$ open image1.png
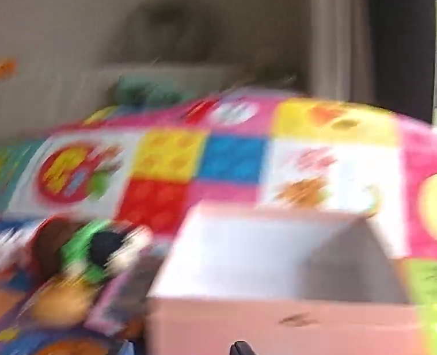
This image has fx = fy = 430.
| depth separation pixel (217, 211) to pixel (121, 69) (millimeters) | 921 |
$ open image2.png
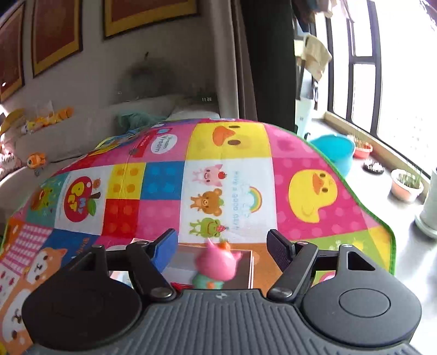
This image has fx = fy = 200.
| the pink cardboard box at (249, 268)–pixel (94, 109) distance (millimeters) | 1322 |
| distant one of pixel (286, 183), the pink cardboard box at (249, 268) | pixel (286, 183) |
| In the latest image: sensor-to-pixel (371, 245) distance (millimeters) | 299 |
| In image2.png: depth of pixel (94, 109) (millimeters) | 1065 |
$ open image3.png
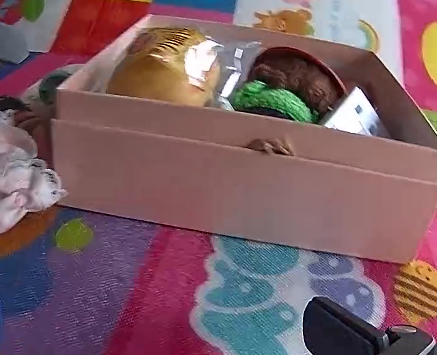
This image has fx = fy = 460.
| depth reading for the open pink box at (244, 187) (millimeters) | 221 |
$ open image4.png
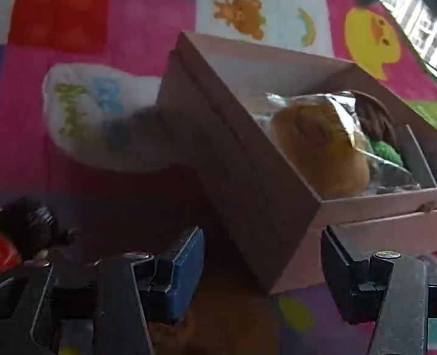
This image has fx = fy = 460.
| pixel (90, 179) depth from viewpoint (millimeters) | 274 |
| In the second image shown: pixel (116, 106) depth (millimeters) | 1051 |
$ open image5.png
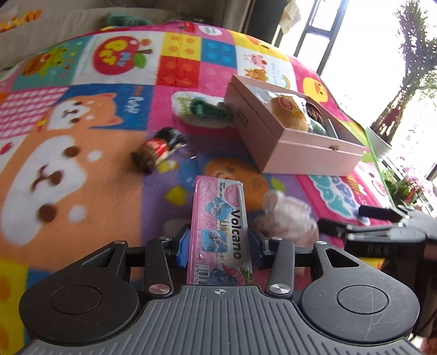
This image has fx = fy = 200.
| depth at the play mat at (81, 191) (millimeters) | 163 |
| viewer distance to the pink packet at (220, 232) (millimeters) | 133 |
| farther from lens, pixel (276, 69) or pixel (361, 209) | pixel (276, 69) |
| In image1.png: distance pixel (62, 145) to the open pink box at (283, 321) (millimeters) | 550 |
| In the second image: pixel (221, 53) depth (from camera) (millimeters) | 657 |
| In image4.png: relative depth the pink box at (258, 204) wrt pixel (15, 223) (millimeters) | 53 |
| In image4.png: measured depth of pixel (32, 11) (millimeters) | 390 |
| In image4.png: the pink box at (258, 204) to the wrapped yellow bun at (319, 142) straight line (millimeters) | 47 |
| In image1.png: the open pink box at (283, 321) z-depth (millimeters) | 280 |
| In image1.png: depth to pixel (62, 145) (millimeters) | 706 |
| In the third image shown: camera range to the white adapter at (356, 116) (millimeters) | 255 |
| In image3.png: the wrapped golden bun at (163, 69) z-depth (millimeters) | 226 |
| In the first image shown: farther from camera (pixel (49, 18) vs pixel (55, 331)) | pixel (49, 18) |
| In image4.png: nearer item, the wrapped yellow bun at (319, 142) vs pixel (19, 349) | pixel (19, 349) |
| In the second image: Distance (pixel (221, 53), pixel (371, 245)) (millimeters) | 770 |
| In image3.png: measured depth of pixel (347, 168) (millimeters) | 211 |
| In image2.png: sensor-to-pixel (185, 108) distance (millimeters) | 937 |
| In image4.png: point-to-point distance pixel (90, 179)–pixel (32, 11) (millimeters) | 219 |
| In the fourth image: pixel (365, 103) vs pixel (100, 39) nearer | pixel (365, 103) |
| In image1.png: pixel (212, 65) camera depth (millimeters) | 1359 |
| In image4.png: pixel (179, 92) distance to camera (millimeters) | 330 |
